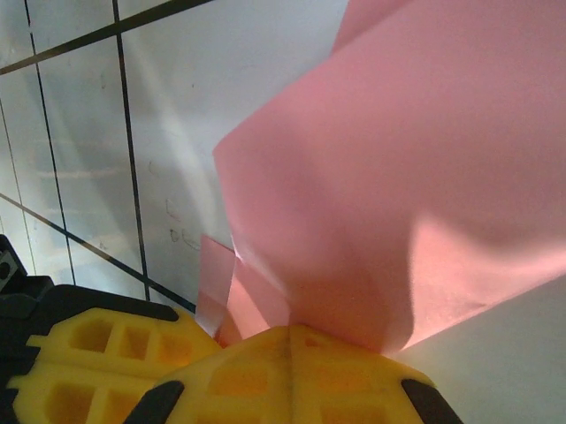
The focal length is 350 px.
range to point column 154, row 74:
4.6 inches.
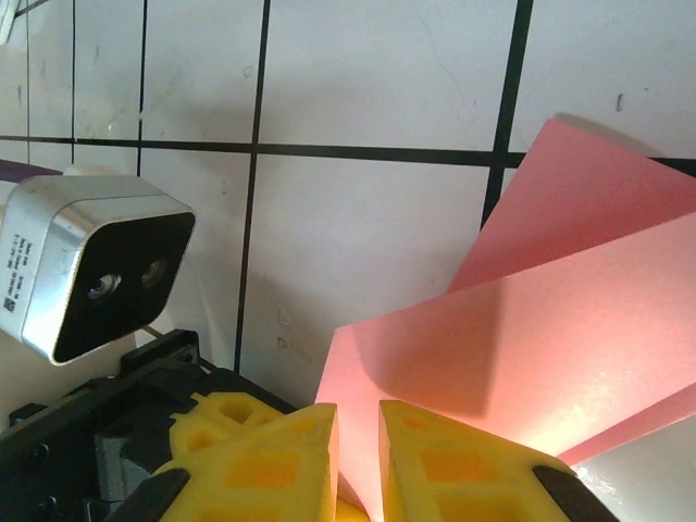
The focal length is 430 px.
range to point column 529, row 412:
3.9 inches.
